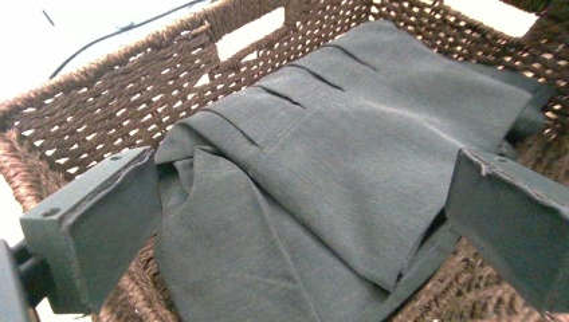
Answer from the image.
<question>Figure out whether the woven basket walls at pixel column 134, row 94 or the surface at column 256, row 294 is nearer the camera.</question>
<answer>The surface at column 256, row 294.</answer>
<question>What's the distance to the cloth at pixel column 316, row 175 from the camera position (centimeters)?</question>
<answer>20.7 cm.</answer>
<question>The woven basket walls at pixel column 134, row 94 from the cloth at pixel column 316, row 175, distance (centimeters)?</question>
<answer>14.3 cm.</answer>
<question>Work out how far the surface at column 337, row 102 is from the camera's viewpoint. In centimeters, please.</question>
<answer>23.0 cm.</answer>
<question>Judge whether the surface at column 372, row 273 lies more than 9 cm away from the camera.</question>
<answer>Yep.</answer>
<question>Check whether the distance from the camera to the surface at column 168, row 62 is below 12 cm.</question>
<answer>Nope.</answer>
